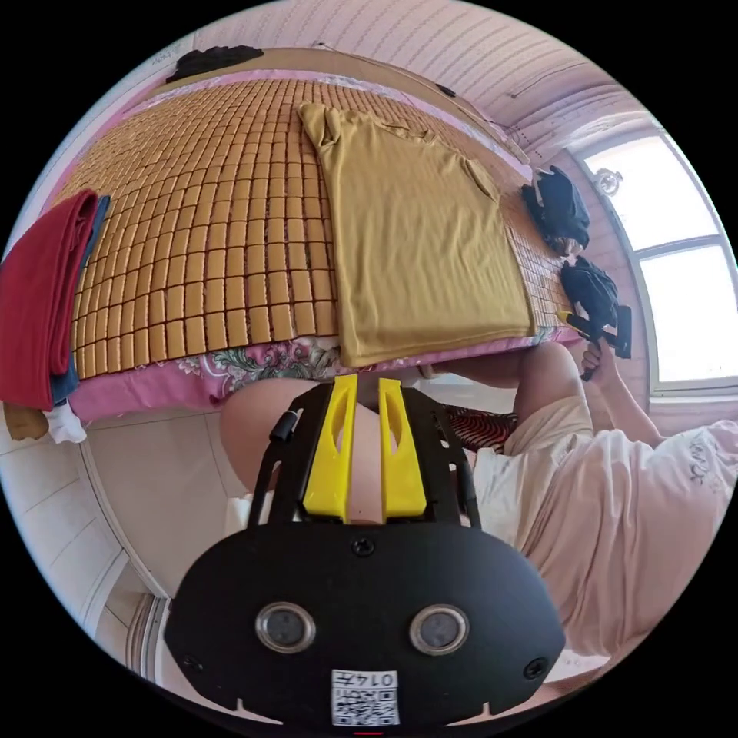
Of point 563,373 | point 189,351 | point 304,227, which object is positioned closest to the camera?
point 189,351

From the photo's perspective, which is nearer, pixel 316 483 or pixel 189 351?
pixel 316 483

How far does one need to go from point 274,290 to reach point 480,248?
0.401 m

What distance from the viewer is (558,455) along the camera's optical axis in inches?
9.04

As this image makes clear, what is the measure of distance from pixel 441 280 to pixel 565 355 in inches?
17.83

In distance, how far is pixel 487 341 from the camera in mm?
371

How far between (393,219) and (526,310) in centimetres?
37.1

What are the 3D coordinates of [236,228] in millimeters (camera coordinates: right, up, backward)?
(-163, 180, -194)

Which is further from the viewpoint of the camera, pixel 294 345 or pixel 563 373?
pixel 563 373

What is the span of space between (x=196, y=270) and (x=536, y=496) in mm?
477

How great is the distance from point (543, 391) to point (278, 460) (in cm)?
55.8

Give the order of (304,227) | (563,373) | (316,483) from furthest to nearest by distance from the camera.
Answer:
(563,373) > (304,227) > (316,483)

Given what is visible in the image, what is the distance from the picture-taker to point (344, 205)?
0.817 ft

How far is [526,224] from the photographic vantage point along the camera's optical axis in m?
0.509

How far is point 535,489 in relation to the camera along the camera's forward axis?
203mm

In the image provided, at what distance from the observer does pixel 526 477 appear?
227 mm

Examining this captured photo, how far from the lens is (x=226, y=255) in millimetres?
194

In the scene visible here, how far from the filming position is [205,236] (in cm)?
17.8

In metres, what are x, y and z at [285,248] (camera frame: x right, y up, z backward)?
(-0.102, 0.154, -0.220)

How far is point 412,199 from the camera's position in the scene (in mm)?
303

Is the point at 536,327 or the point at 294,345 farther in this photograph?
the point at 536,327

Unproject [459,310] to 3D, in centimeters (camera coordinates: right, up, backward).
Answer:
(14.2, 10.9, -32.4)

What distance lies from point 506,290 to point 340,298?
37.0 cm
